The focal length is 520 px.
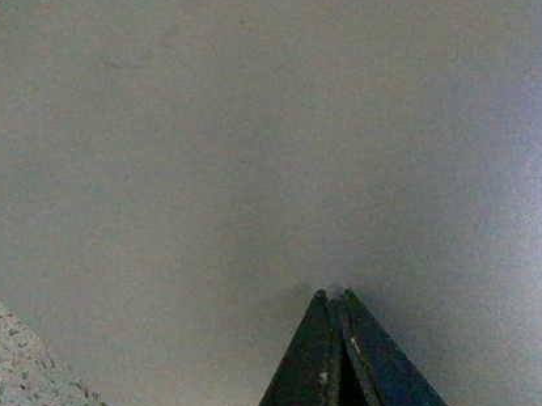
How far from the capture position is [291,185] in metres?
0.11

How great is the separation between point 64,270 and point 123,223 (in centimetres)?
2.6

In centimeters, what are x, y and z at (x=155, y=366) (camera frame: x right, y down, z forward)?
(-2.8, 4.0, 12.7)

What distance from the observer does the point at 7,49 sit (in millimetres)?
164

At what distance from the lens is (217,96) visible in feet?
0.40

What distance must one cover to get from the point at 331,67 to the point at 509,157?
0.04m

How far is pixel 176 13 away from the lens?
0.13m

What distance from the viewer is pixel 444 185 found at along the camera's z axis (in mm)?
98

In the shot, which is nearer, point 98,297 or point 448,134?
point 448,134

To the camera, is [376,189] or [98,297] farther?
[98,297]

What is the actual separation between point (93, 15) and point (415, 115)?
0.09 metres

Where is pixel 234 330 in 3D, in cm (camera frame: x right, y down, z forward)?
(-0.8, 2.8, 11.6)

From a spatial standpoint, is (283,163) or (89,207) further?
(89,207)

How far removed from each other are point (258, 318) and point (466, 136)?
57 mm

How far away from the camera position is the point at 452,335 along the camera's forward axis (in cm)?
9.6

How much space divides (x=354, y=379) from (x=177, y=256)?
0.191ft

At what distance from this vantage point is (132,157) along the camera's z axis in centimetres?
13.2

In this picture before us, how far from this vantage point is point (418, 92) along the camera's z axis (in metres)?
0.10

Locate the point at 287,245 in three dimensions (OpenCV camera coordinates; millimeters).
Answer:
(4, 9, 111)

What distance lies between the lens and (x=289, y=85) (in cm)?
11.3

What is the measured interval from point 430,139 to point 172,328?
0.238 ft
